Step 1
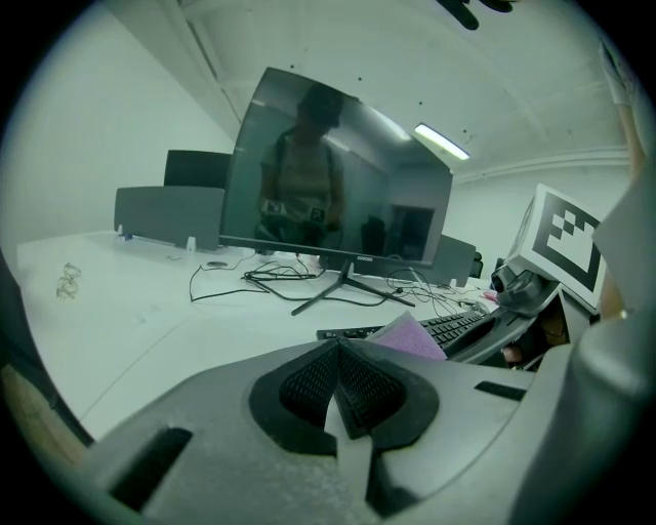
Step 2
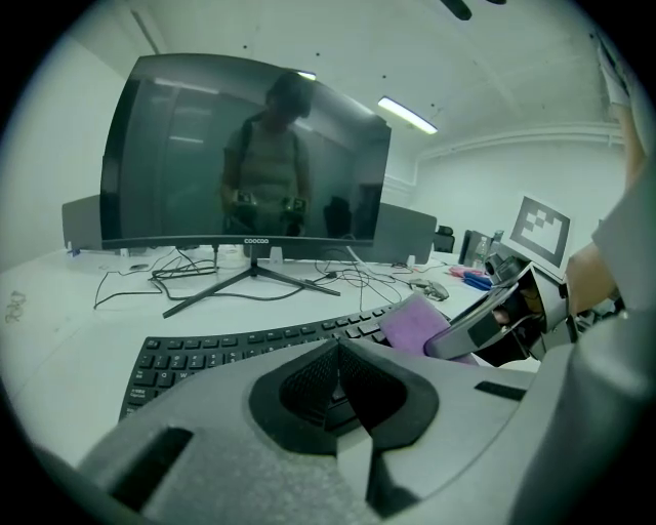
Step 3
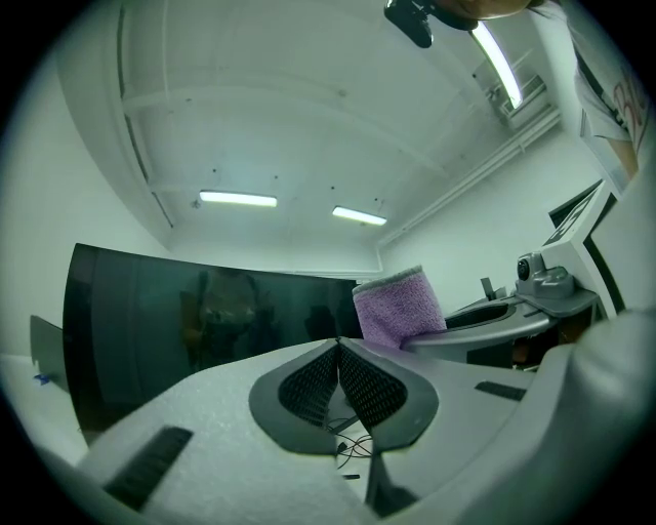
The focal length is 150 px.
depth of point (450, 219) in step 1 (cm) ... 327.6
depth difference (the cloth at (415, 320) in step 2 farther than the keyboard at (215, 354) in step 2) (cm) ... 3.7
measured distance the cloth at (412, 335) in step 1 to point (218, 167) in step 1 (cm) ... 95.4
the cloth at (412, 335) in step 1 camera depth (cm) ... 11.8
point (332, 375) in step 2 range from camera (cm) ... 9.1
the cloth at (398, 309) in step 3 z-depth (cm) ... 11.1
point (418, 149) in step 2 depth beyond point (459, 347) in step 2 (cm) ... 291.4
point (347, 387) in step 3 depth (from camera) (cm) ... 8.6
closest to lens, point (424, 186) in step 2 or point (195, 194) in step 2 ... point (195, 194) in step 2
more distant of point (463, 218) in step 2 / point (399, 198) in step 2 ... point (399, 198) in step 2
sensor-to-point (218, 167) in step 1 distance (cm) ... 59.2
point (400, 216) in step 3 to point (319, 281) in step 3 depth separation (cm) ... 344.7
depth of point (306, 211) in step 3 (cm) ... 334.7
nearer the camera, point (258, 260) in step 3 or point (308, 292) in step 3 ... point (308, 292) in step 3
